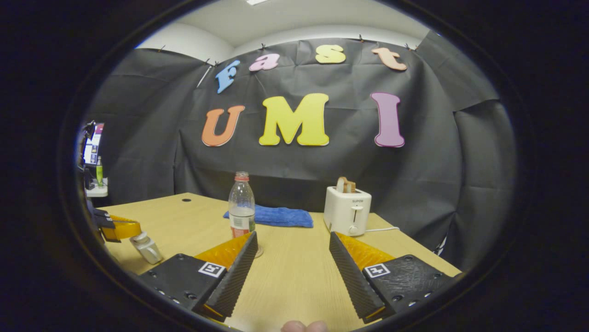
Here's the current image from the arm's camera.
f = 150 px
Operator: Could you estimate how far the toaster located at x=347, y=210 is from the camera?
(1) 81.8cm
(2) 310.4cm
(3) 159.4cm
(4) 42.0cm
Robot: (4)
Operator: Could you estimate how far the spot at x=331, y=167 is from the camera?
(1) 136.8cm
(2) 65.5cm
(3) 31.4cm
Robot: (2)
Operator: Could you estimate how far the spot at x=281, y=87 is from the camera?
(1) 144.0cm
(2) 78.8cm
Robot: (2)
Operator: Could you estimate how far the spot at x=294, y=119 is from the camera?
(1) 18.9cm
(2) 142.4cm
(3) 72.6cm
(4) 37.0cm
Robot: (3)
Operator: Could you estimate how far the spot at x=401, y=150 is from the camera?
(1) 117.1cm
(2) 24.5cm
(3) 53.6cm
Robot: (3)
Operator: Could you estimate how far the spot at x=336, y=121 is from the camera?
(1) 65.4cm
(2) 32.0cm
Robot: (1)
